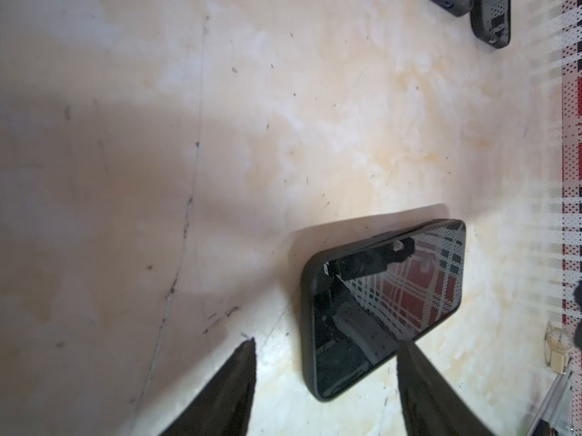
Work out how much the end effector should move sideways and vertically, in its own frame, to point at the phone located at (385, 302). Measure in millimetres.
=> Move 36 mm right and 22 mm down.
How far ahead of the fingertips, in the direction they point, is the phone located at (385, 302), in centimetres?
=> 4.8 cm or so.
